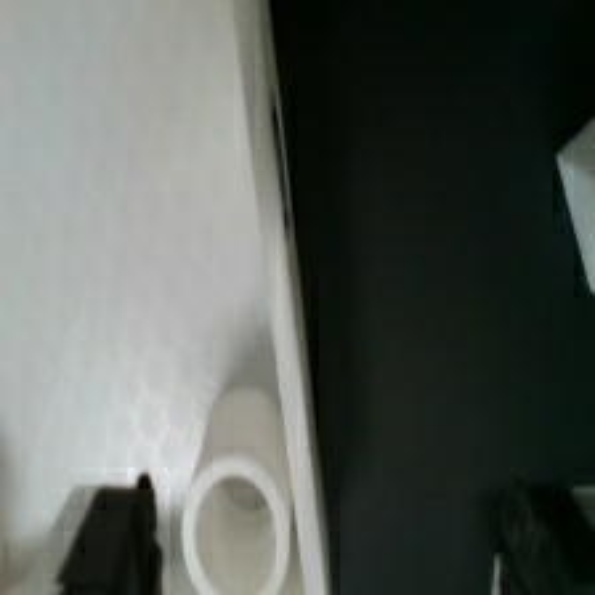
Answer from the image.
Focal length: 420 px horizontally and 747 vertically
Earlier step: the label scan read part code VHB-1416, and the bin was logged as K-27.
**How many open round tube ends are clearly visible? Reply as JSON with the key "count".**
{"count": 1}

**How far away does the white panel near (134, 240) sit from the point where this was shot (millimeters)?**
around 143 mm

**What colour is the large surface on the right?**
The large surface on the right is black.

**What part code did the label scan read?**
The label scan read part code VHB-1416.

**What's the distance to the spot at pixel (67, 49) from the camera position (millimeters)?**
around 131 mm

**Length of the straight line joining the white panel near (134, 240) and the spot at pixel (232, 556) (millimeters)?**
around 69 mm

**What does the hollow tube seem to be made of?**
Probably plastic

